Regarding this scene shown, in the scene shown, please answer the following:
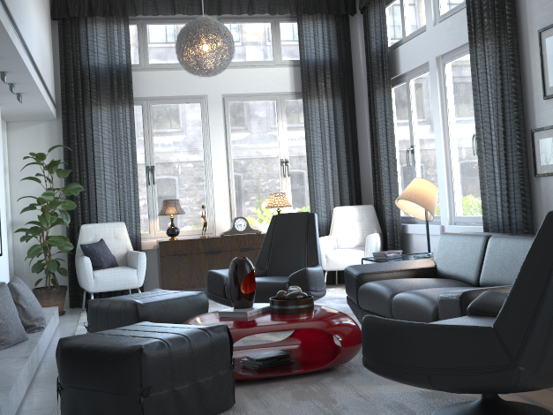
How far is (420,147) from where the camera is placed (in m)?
7.44

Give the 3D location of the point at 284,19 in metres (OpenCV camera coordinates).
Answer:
(0.09, -2.03, 8.36)

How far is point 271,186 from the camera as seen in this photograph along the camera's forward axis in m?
8.34

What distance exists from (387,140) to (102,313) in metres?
3.92

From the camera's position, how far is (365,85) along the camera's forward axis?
8.55m

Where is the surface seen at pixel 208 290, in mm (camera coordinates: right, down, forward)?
(-489, 598, 5667)

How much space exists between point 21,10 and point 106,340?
8.30 feet

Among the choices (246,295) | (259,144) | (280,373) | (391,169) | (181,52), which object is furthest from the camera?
(259,144)

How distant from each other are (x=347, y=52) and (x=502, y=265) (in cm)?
449

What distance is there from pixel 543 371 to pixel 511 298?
0.29 m

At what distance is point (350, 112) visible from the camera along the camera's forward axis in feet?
27.7

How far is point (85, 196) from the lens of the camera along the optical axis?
25.5 ft

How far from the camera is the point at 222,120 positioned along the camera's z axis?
8218 mm

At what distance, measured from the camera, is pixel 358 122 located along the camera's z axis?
8.53 meters

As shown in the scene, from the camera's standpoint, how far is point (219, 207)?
8205 millimetres

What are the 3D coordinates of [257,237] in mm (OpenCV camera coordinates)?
(-184, 291, 7781)

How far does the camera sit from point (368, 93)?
8238 mm

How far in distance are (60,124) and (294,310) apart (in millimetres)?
4545

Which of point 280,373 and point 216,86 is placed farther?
point 216,86

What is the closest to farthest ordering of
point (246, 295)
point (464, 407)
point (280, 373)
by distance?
point (464, 407) < point (280, 373) < point (246, 295)

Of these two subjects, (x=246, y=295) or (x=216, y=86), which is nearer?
(x=246, y=295)

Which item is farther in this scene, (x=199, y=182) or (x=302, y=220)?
(x=199, y=182)

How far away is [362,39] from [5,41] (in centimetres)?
499
